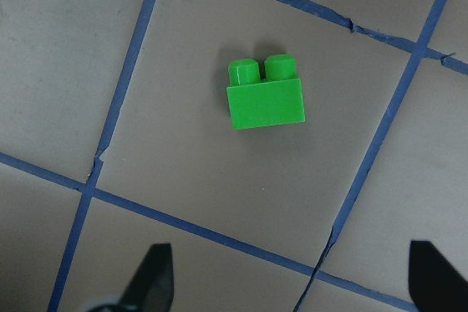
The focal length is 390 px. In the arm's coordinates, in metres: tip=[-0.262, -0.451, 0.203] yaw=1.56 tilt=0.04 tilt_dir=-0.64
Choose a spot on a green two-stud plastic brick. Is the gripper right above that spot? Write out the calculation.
Green two-stud plastic brick: at (265, 94)
Where the gripper would land: (279, 144)
Gap right in the picture ≈ -0.013 m
Gap up in the picture ≈ 0.051 m
Picture right, in the arm's axes = (cos(yaw), sin(yaw)) = (cos(1.56), sin(1.56)) = (0.011, 1.000)
Picture up, in the arm's axes = (-sin(yaw), cos(yaw)) = (-1.000, 0.011)
Move = gap right × picture right + gap up × picture up = -0.013 × (0.011, 1.000) + 0.051 × (-1.000, 0.011) = (-0.051, -0.012) m
Goal = tip + move = (-0.262, -0.451) + (-0.051, -0.012) = (-0.313, -0.463) m
Distance to move = √((-0.051)² + (-0.012)²) = 0.052 m
Lined up (within 0.02 m)? 0.052 ≥ 0.02, so no
